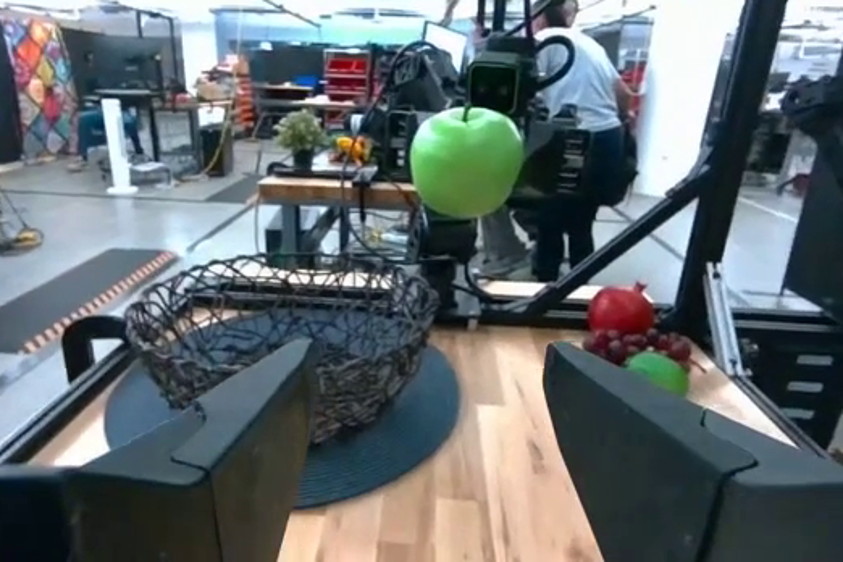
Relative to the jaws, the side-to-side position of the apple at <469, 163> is 40 mm right.
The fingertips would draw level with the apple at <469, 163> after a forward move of 258 mm.
